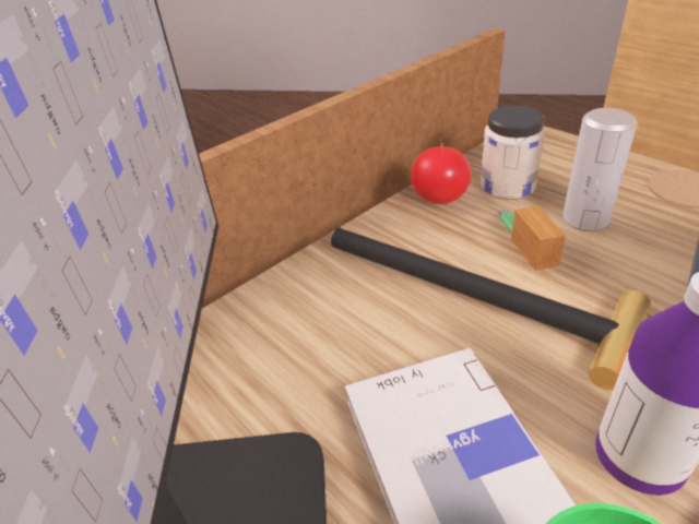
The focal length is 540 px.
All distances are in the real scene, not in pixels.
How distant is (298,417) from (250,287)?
0.187 metres

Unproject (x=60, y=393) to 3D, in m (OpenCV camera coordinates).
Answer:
(-0.110, 0.050, 0.204)

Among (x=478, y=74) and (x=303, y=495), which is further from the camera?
(x=478, y=74)

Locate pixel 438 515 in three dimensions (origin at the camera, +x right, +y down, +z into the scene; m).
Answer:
(0.061, 0.173, 0.367)

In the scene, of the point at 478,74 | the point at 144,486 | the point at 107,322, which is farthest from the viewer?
the point at 478,74

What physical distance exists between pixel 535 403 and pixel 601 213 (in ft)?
0.885

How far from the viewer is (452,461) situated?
39.7 centimetres

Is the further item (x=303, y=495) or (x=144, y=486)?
(x=303, y=495)

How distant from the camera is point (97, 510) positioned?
0.732 ft

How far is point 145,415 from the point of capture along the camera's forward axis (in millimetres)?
284

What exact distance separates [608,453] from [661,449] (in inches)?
1.85

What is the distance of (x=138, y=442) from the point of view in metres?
0.270

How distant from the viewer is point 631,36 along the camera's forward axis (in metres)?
1.017

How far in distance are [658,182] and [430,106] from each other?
323 millimetres

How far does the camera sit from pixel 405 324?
0.540m

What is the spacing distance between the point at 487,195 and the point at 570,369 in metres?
0.295

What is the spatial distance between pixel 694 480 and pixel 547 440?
10.3 cm

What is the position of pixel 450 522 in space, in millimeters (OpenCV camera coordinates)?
(68, 176, 363)

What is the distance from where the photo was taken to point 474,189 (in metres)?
0.727

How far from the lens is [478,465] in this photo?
0.393 m

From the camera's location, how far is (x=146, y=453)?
28.0 centimetres

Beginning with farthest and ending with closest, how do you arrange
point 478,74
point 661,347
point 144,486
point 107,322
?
point 478,74 → point 661,347 → point 144,486 → point 107,322
